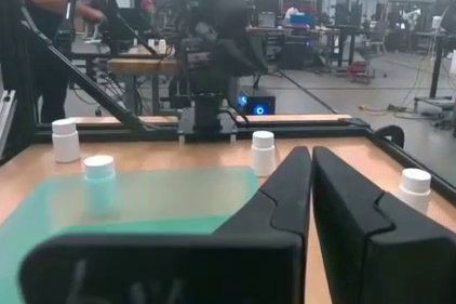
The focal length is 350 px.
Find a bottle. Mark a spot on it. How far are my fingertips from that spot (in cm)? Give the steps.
Where the fingertips would meet: pixel (310, 172), depth ≈ 10.9 cm
Bottle: pixel (66, 136), depth ≈ 60.6 cm
Forward = object depth − fingertip depth = 60.6 − 10.9 = 49.7 cm
Right of the fingertips ≈ -37.8 cm
Down from the fingertips ≈ 2.4 cm
Total distance = √(forward² + right² + down²) = √(49.7² + (-37.8)² + 2.4²) = 62.5 cm
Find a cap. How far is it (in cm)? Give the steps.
Pixel: (414, 175)
Edge pixels: (402, 179), (429, 182)
Apparent span = √((429 − 402)² + (182 − 179)²) = 27 px
Physical span ≈ 3.3 cm
Depth = focal length × physical span / apparent span = 350 × 3.3 / 27 = 42.8 cm
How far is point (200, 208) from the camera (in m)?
0.466
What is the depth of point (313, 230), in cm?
44.2
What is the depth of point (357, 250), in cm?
6.2
